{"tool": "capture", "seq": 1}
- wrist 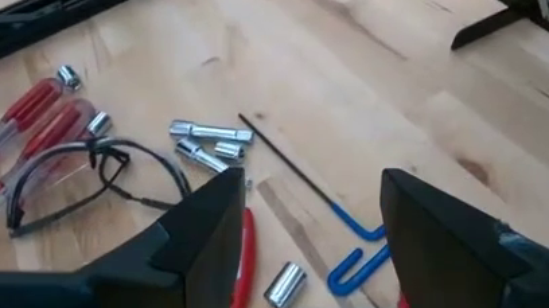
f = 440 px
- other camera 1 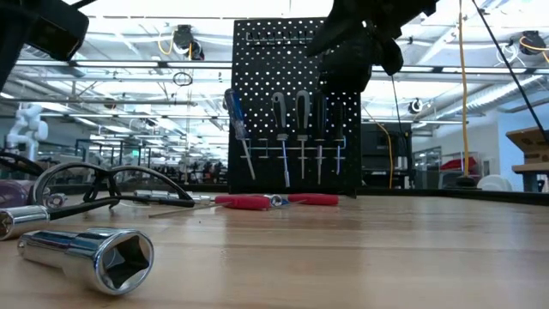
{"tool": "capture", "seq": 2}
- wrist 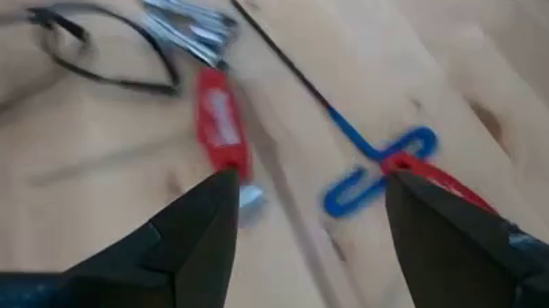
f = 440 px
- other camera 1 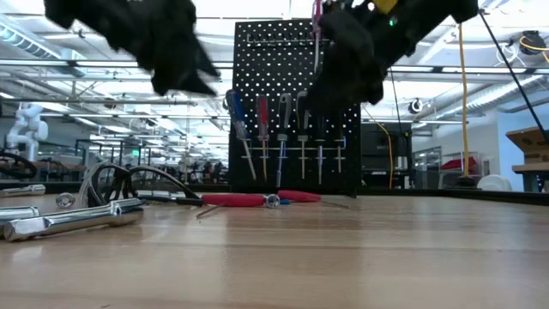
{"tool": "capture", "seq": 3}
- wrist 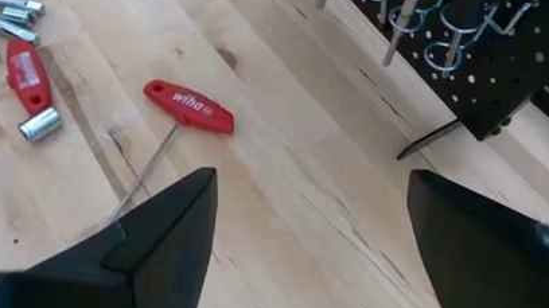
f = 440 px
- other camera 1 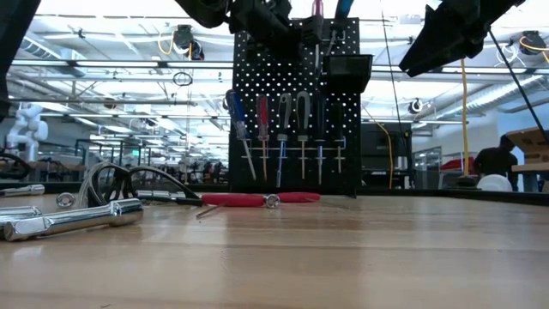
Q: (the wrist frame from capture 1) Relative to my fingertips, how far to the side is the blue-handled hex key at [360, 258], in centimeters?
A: 4.5 to the right
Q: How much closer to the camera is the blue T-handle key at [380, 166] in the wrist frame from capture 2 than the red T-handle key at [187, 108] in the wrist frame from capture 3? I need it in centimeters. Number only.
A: 9.1
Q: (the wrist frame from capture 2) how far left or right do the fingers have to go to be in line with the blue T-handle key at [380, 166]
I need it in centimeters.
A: 4.8 to the right
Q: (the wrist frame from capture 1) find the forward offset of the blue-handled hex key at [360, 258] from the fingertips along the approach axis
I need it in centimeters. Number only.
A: 13.2
